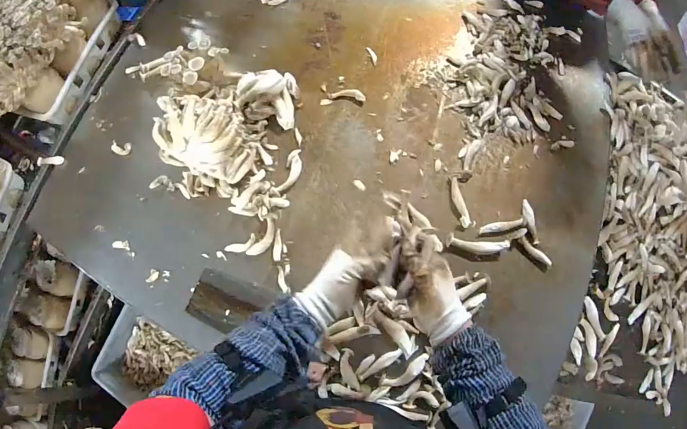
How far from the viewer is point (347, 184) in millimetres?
746

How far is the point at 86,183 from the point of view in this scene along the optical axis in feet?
2.490

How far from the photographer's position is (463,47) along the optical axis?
0.808m

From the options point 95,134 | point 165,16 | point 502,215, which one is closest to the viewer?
point 502,215

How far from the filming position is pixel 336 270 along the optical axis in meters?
0.505

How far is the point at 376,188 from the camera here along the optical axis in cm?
73.8

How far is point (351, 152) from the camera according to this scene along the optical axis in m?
0.764

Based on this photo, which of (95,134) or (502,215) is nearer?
(502,215)

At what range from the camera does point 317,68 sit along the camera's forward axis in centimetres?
80.6

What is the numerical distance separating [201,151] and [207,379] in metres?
0.407

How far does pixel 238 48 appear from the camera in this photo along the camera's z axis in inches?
33.38

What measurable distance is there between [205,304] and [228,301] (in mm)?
48

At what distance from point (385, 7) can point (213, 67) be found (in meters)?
0.442

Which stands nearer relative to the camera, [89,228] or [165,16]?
[89,228]

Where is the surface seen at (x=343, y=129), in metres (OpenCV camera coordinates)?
(0.002, -0.174, 0.778)

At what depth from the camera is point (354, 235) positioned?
51.9 cm

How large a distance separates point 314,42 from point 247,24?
0.196 metres

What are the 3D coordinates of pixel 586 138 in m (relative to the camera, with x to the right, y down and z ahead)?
(0.544, -0.141, 0.708)

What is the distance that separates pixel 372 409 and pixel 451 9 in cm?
89.9

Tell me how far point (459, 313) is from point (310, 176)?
411mm

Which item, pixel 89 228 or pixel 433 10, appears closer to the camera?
pixel 89 228

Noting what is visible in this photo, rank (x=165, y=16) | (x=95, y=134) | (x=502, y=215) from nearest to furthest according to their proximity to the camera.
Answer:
(x=502, y=215) < (x=95, y=134) < (x=165, y=16)

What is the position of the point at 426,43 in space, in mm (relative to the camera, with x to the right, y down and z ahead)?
(206, -383, 811)
